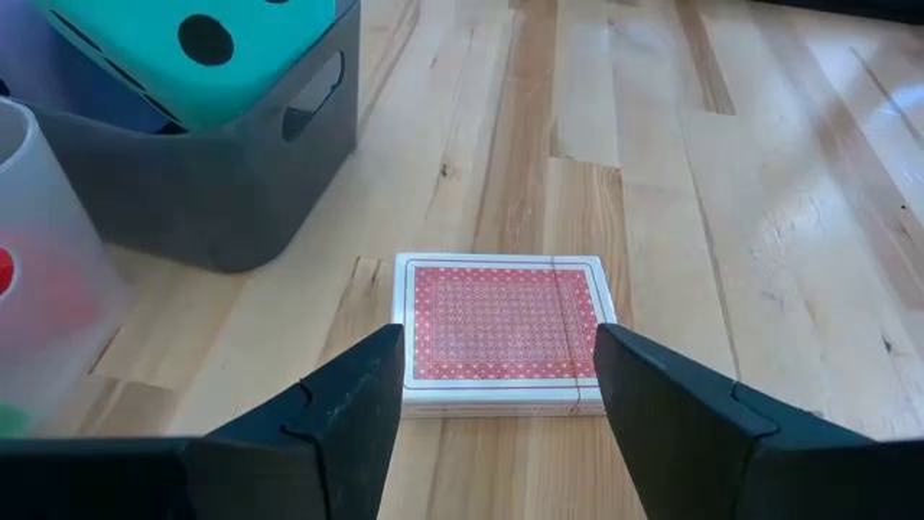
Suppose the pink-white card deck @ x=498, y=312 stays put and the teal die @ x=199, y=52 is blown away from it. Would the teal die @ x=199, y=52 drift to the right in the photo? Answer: No
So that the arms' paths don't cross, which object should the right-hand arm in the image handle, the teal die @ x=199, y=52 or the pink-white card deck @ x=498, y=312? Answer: The pink-white card deck
